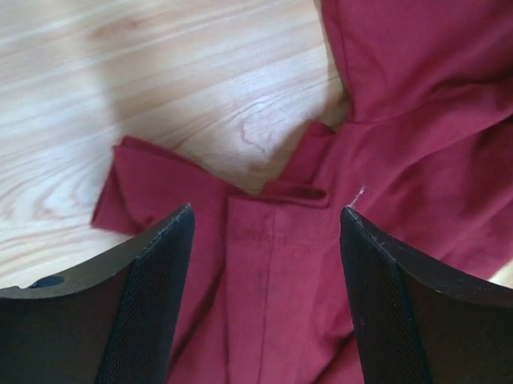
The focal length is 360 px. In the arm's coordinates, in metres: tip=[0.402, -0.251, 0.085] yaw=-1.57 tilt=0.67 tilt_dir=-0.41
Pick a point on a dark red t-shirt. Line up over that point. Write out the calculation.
Dark red t-shirt: pixel (446, 141)
Spot straight below the gripper: (231, 175)
Offset right in the picture ≈ 0.124 m
Offset up in the picture ≈ 0.020 m
Picture right, in the arm's axes = (cos(yaw), sin(yaw)) = (cos(-1.57), sin(-1.57)) = (0.001, -1.000)
Picture up, in the arm's axes = (-sin(yaw), cos(yaw)) = (1.000, 0.001)
Move = offset right · picture right + offset up · picture up = 0.124 · (0.001, -1.000) + 0.020 · (1.000, 0.001) = (0.020, -0.124) m
Goal = tip + move = (0.402, -0.251) + (0.020, -0.124) = (0.422, -0.375) m
Length of the move = √(0.020² + (-0.124)²) = 0.126 m
Already lined up (within 0.02 m)? 0.126 ≥ 0.02, so no
